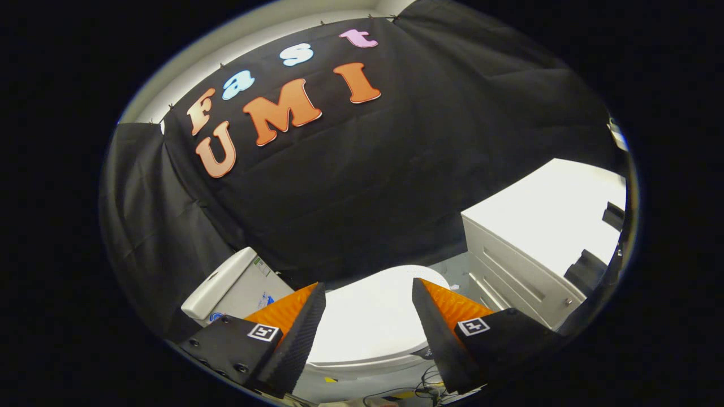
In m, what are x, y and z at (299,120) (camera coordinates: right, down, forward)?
(-0.357, -0.547, 0.815)

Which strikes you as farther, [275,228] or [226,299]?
[275,228]

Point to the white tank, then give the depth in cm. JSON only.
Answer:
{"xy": [229, 282], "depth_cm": 35.1}

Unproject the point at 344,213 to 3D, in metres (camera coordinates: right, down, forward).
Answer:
(-0.127, 0.014, 1.017)

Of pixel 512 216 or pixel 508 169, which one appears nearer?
pixel 512 216

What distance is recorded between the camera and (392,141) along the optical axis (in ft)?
2.92

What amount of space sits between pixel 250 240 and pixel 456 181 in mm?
1386

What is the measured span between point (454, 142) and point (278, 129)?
3.190 feet

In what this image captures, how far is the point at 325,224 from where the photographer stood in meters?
1.04

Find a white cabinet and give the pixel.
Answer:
[525,260]

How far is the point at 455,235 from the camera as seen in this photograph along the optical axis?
110.2 cm

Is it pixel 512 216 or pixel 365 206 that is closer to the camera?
pixel 512 216

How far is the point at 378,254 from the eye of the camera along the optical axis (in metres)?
1.15

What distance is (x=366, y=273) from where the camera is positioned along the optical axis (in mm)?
1213

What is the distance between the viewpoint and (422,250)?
1.14m

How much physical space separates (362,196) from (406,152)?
1.190 feet

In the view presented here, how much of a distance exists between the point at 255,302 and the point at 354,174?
2.586 ft

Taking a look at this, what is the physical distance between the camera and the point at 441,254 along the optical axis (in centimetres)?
114.2

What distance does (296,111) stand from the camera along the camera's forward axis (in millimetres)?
795
